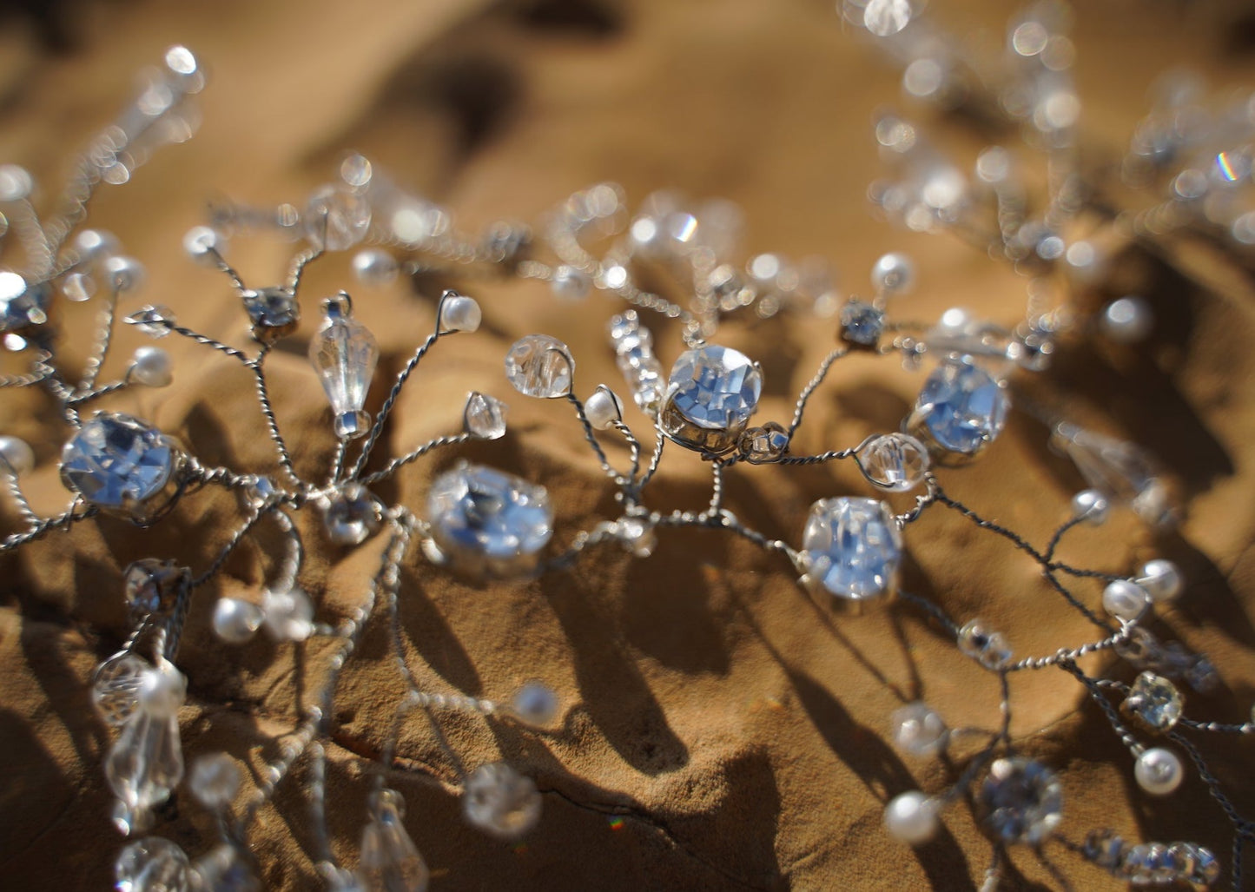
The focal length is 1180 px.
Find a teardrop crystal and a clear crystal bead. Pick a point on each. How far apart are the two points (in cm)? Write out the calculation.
Teardrop crystal: pixel (344, 364), depth ~ 10.4 cm
Clear crystal bead: pixel (148, 743), depth ~ 8.9 cm
Offset in the image plane ~ 3.2 cm
Depth offset = 10.4 - 8.9 = 1.5 cm
Distance = sqrt(offset in the image plane**2 + depth offset**2) = sqrt(3.2**2 + 1.5**2) = 3.5 cm
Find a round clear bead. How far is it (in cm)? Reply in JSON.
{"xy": [501, 801], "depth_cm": 8.8}
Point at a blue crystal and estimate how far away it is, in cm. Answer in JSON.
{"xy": [488, 513], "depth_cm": 9.1}
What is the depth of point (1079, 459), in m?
0.112
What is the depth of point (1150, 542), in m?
0.110
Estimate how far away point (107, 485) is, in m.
0.094
